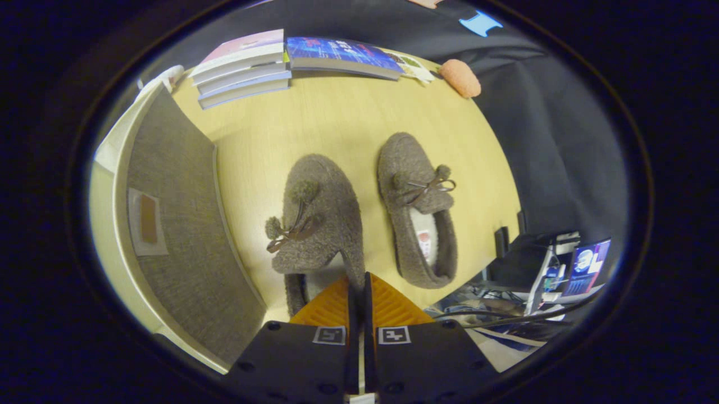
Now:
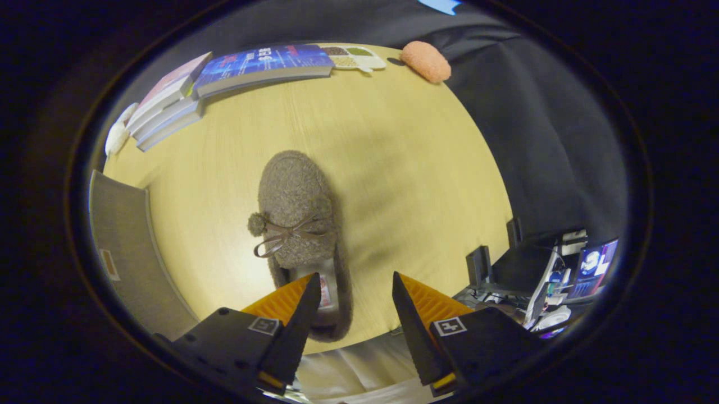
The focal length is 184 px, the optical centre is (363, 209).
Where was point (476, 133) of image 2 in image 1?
[495, 143]
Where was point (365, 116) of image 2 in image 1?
[429, 120]
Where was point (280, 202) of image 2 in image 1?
[413, 167]
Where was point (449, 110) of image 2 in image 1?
[476, 122]
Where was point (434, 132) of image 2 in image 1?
[470, 138]
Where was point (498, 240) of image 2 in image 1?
[511, 225]
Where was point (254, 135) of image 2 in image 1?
[350, 115]
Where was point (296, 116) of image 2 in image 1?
[382, 109]
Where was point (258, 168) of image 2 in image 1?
[360, 143]
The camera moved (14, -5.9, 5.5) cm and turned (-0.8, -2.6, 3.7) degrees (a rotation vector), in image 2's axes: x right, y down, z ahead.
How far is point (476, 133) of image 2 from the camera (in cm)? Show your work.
In image 1: (495, 143)
Lens distortion: too large to triangulate
Depth ≈ 37.3 cm
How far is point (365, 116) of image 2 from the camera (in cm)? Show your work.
In image 1: (429, 120)
Lens distortion: too large to triangulate
Depth ≈ 27.8 cm
